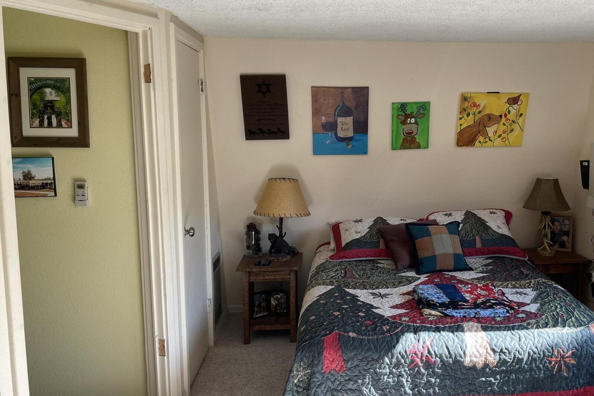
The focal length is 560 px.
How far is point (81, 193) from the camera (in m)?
2.801
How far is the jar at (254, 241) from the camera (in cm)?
424.8
